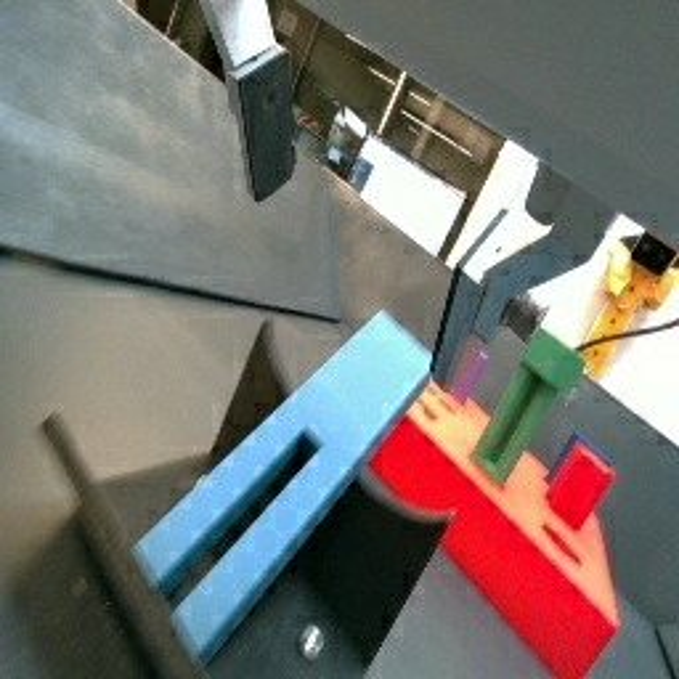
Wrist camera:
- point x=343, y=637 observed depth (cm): 19.4
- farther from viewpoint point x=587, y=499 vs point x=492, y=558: point x=587, y=499
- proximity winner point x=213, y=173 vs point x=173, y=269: point x=173, y=269
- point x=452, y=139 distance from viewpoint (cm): 363.0
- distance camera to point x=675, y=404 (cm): 56.9
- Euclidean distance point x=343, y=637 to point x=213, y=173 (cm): 38.6
